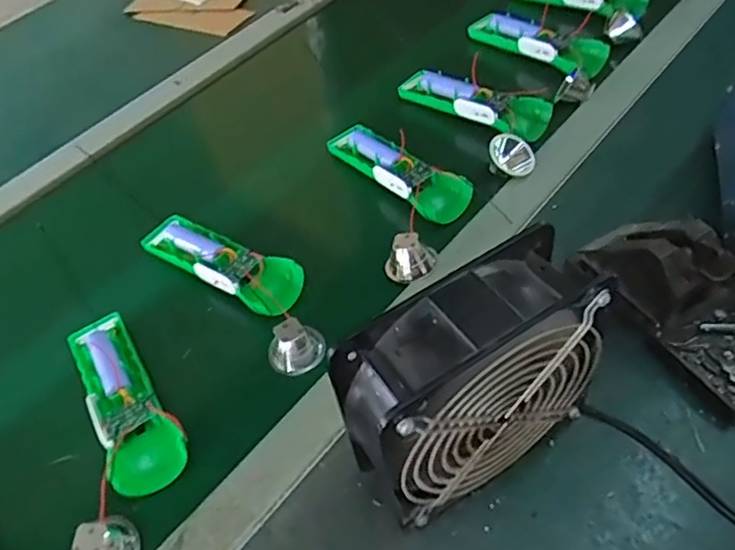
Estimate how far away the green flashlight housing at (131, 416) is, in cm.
48.4
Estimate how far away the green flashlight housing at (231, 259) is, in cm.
55.8
